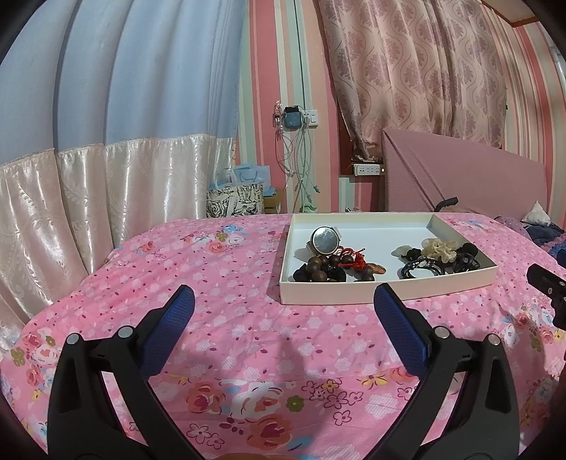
Measured in 3D, the distance from the surface at column 126, row 261 to the surface at column 336, row 55 is 120.5 centimeters.
The surface at column 254, row 234 lies at roughly 44.8 centimeters from the camera.
From the lens, the surface at column 234, row 128 is about 109.1 centimeters away.
